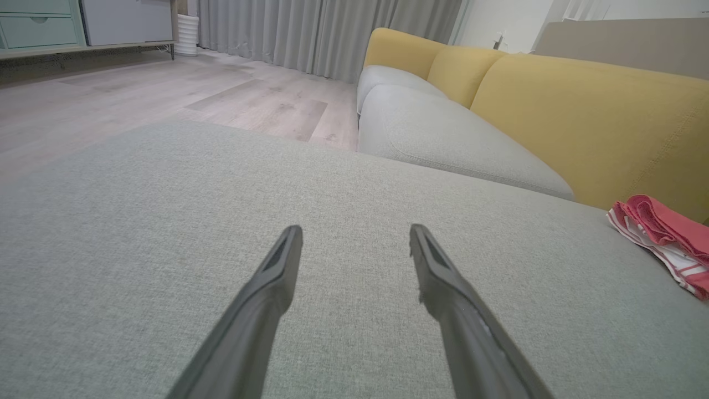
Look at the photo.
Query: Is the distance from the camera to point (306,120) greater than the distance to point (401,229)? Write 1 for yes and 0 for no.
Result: 1
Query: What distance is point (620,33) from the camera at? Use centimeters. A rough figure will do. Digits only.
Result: 105
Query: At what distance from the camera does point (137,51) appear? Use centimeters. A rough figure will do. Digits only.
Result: 243
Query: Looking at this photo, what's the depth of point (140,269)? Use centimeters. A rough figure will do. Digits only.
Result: 19
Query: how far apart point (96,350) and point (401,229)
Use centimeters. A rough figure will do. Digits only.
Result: 25
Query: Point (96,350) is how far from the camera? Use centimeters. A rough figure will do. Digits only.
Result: 15
